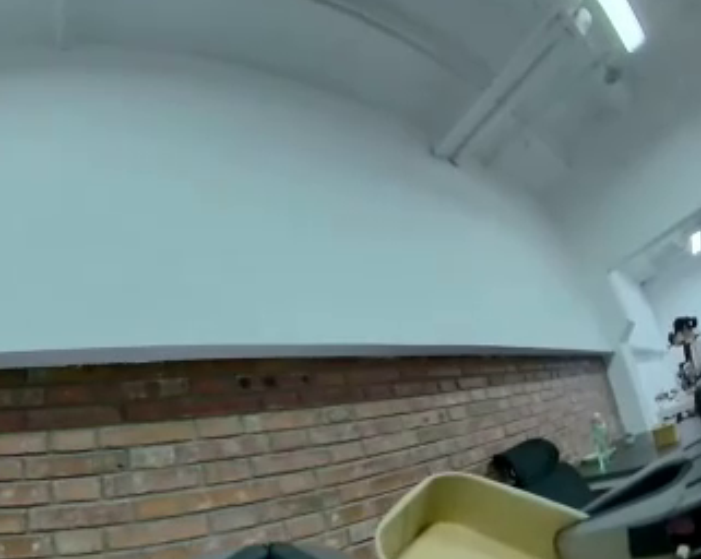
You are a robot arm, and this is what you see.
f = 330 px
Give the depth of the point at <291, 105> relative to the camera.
~5.2 feet.

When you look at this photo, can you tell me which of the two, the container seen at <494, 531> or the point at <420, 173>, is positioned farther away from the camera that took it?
The point at <420, 173>.

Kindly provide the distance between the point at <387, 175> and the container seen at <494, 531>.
~5.2 feet.

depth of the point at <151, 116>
~3.4 feet.

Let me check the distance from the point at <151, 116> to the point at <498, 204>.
~7.1 feet.

